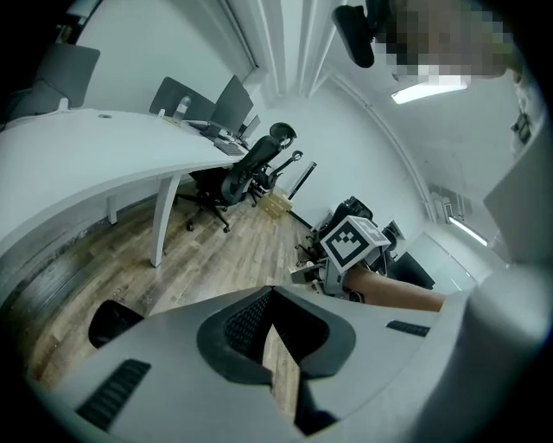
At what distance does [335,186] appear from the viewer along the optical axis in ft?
8.75

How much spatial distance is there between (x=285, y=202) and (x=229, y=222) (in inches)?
45.58

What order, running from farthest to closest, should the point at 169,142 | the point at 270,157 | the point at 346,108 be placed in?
the point at 346,108, the point at 270,157, the point at 169,142

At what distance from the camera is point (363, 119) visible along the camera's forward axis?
195.3cm

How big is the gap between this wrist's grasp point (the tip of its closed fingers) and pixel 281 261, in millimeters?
1551

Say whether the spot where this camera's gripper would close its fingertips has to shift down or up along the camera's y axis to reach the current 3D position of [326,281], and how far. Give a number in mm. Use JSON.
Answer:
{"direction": "down", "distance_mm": 46}

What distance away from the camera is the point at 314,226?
3158mm

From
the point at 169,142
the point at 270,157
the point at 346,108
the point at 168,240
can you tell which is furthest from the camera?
the point at 346,108

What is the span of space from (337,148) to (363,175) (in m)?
0.85

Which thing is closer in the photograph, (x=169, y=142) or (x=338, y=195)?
(x=169, y=142)

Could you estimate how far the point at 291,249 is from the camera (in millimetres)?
1967

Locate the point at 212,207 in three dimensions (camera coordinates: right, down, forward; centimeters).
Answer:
(-63.8, -14.9, 128.3)

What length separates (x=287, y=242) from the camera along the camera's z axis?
204.4 cm

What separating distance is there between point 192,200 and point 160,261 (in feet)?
2.44

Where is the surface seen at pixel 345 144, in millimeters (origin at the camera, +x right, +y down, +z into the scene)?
(1467, -1579, 2256)

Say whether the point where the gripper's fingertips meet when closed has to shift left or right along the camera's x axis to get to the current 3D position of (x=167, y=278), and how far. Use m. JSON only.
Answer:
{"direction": "left", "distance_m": 0.714}

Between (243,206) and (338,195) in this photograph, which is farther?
(338,195)

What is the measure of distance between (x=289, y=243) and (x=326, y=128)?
2.35 meters

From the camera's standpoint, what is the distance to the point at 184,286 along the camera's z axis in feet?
2.35

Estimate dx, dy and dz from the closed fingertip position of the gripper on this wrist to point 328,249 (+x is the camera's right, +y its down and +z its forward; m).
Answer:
(0.082, -0.007, 0.091)

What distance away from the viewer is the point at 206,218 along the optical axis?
1.32 meters

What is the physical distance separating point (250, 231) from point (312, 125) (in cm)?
234.3

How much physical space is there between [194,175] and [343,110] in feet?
9.60

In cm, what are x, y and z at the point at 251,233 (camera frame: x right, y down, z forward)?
(-28.5, 15.2, 165.3)

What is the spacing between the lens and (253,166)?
1.15m

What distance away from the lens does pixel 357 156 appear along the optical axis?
7.606 feet

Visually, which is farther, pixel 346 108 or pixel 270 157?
pixel 346 108
